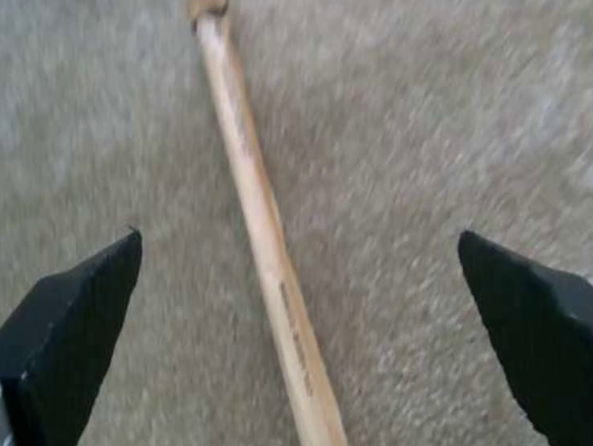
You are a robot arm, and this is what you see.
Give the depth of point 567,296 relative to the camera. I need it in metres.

0.091

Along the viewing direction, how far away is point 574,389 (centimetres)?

8.4

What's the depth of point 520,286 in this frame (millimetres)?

102

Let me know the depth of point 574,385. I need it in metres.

0.084

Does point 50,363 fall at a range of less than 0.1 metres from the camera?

yes

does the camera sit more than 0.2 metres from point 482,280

no

